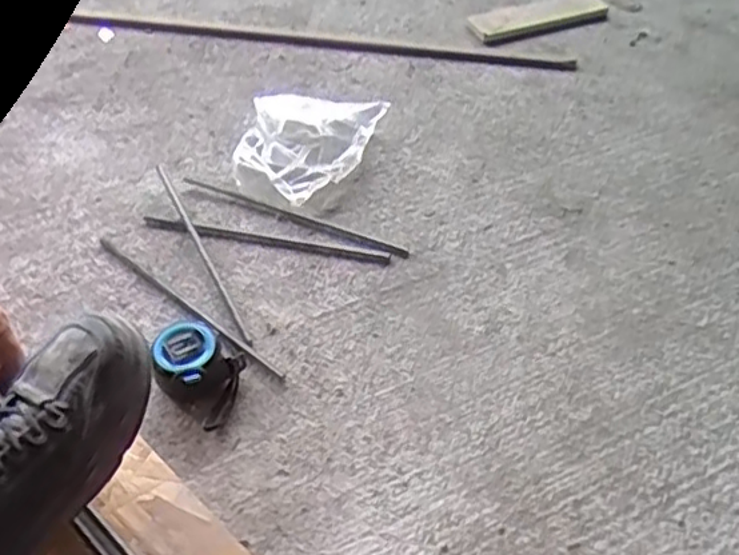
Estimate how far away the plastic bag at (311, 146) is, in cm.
86.7
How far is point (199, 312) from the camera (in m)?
0.704
